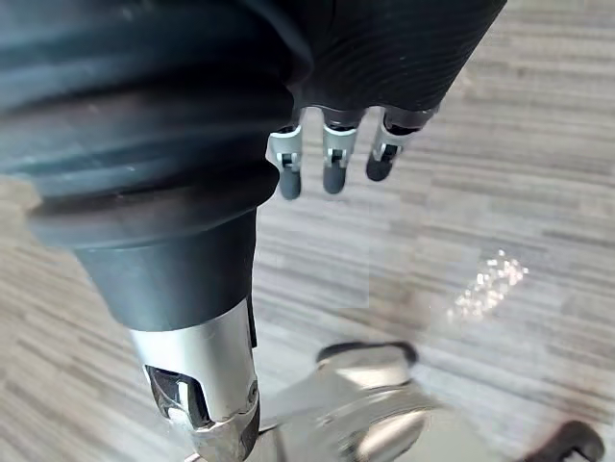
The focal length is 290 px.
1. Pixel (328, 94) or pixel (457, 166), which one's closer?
Pixel (328, 94).
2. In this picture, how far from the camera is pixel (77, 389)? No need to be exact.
79cm.
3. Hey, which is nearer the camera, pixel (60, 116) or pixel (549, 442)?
Pixel (60, 116).
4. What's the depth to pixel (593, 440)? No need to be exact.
48cm.
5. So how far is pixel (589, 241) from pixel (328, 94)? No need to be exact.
71cm.
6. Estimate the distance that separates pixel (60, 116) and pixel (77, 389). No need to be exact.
103cm.
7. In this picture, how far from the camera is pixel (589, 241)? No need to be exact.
54cm.
